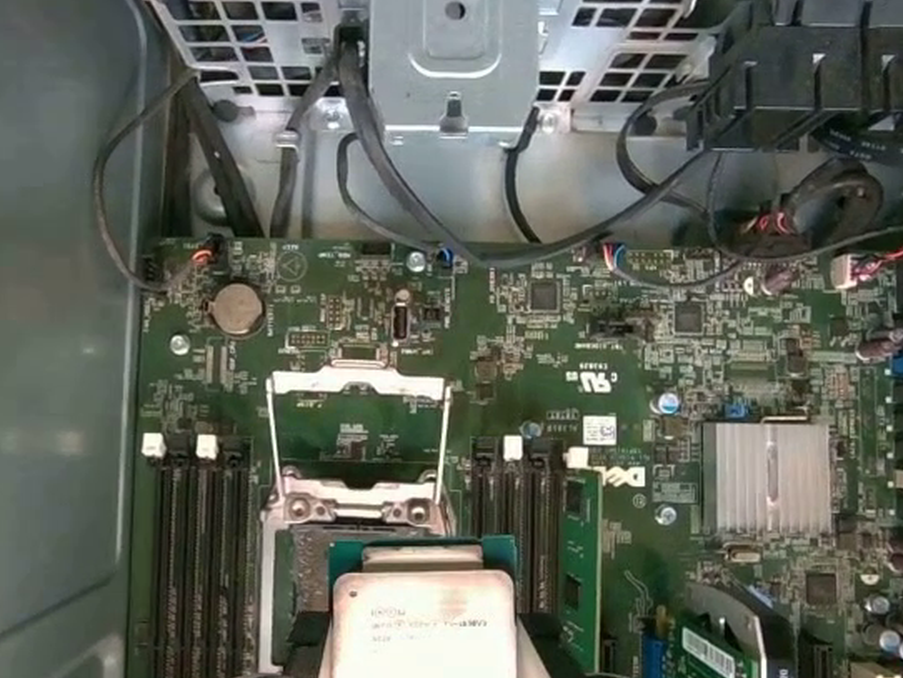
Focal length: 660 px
Distance between the silver heat sink at pixel column 765, row 472 and the cpu at pixel column 424, row 657 please
[inches] Return JSON.
=> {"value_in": 6.6}
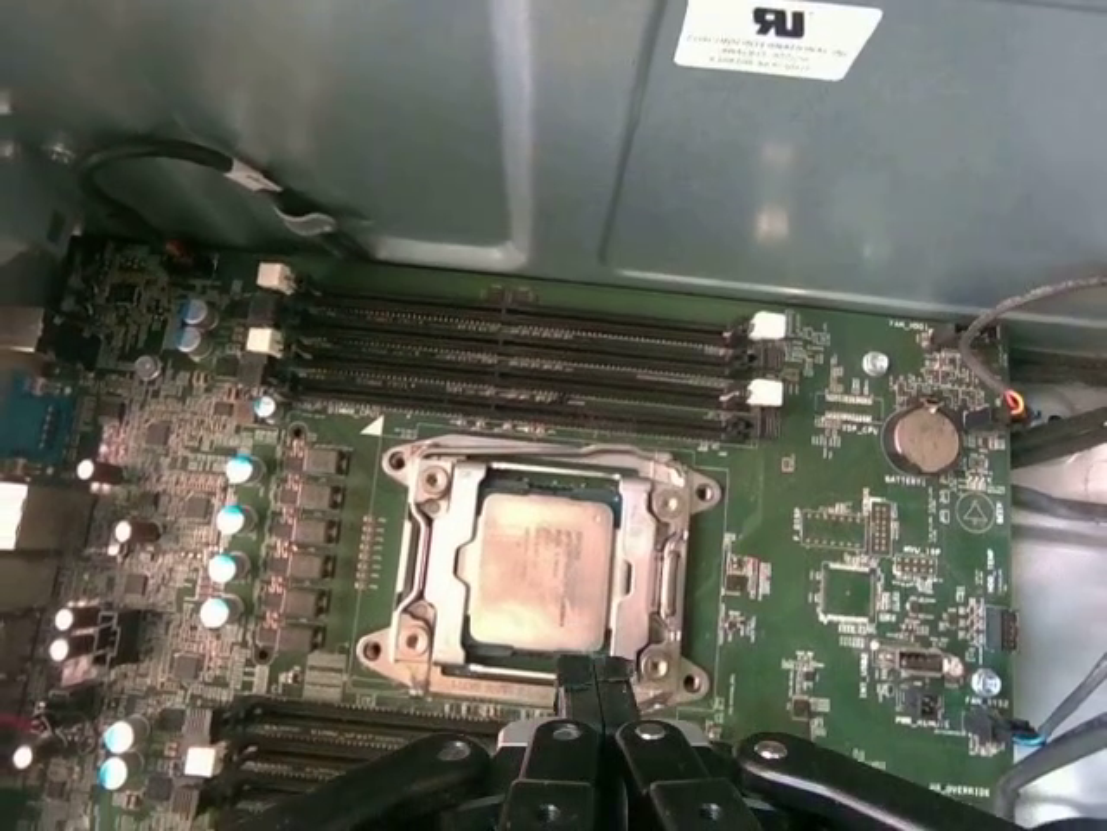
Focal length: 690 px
Distance between the silver cpu cover at pixel column 447, row 558 and the coin battery at pixel column 917, row 444 please
[inches] Return JSON.
=> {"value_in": 5.7}
